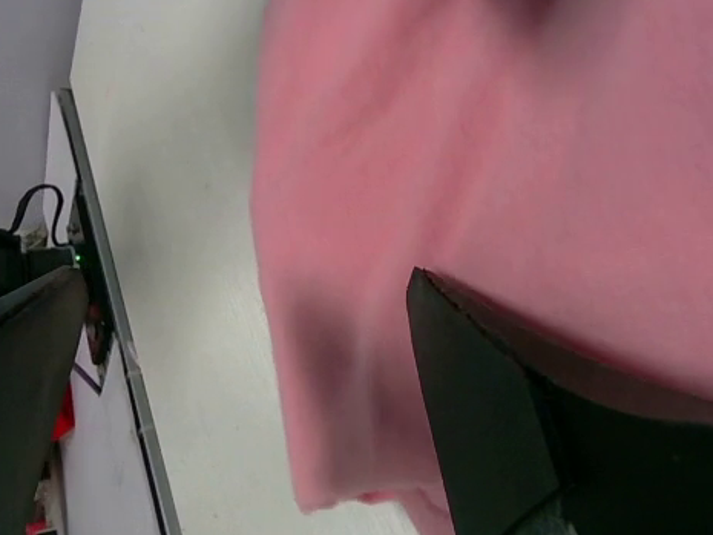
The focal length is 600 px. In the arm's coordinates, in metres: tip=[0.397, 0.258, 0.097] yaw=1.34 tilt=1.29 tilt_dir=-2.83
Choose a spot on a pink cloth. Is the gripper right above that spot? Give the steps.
Pink cloth: at (511, 92)
Spot straight below the gripper: (401, 278)
Error right in the image: about 0.040 m
Error up in the image: about 0.045 m
Image right, in the arm's axes = (cos(yaw), sin(yaw)) = (cos(1.34), sin(1.34)) = (0.229, 0.973)
Image up, in the arm's axes = (-sin(yaw), cos(yaw)) = (-0.973, 0.229)
Move = error right * image right + error up * image up = 0.040 * (0.229, 0.973) + 0.045 * (-0.973, 0.229) = (-0.035, 0.049) m
Goal = tip + move = (0.397, 0.258) + (-0.035, 0.049) = (0.362, 0.307) m
Distance to move = sqrt((-0.035)^2 + 0.049^2) = 0.060 m
Lined up (within 0.02 m)? 0.060 >= 0.02, so no
